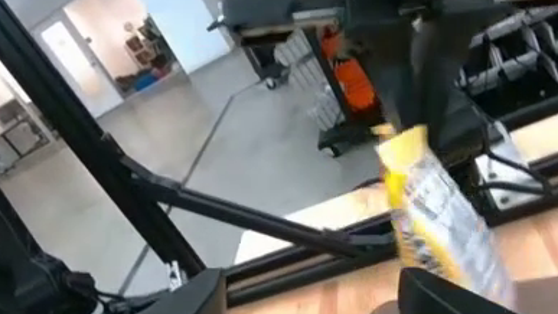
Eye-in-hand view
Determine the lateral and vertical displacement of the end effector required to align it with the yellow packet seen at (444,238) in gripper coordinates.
Right: 70 millimetres, then down: 32 millimetres.

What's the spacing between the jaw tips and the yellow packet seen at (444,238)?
Approximately 123 millimetres.

